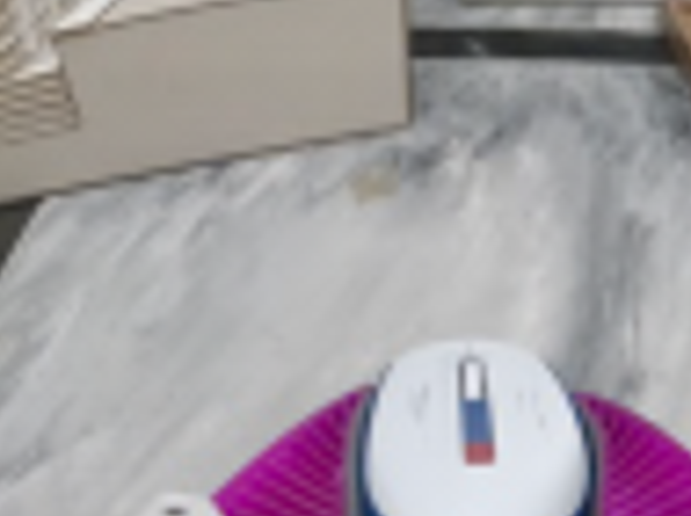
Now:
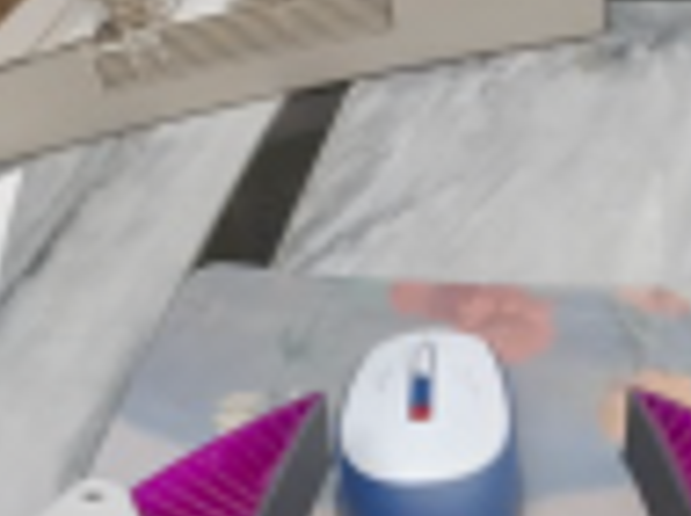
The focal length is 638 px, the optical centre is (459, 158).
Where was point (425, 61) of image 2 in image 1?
[135, 170]
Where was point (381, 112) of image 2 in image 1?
[57, 262]
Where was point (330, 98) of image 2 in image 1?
[16, 221]
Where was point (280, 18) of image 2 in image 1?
out of view
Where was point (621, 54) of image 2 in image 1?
[428, 165]
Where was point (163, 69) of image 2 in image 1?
out of view
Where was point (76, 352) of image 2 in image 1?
out of view
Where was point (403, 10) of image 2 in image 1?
[88, 101]
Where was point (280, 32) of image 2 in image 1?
out of view
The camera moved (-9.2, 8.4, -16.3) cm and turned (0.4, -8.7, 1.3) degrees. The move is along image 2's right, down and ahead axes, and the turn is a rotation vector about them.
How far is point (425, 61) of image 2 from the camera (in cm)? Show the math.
Match in image 1: (135, 170)
Lens distortion: too large to triangulate
Depth by eye ≈ 47.7 cm
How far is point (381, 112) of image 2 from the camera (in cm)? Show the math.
Match in image 1: (57, 262)
Lens distortion: too large to triangulate
Depth by eye ≈ 43.4 cm
